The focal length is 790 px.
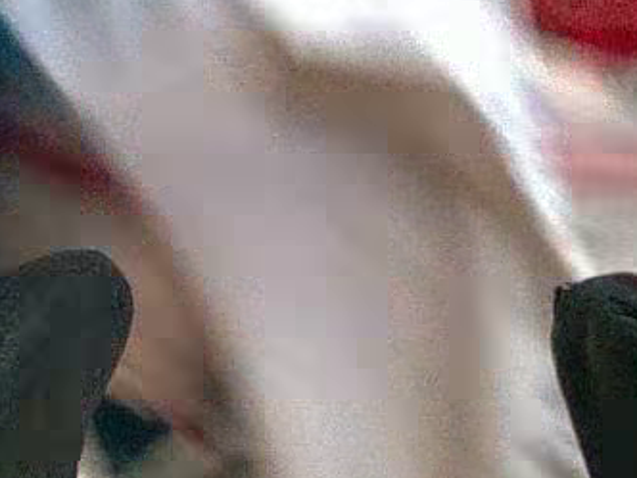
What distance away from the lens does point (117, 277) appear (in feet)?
0.333

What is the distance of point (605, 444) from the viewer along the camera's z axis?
0.290 ft

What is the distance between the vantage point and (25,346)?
7.0cm

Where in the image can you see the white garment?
(321, 167)

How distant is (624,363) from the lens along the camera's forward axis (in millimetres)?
83

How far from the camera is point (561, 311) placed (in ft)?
0.334

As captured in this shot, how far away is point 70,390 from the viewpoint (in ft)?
0.263

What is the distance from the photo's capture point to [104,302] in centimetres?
9.3
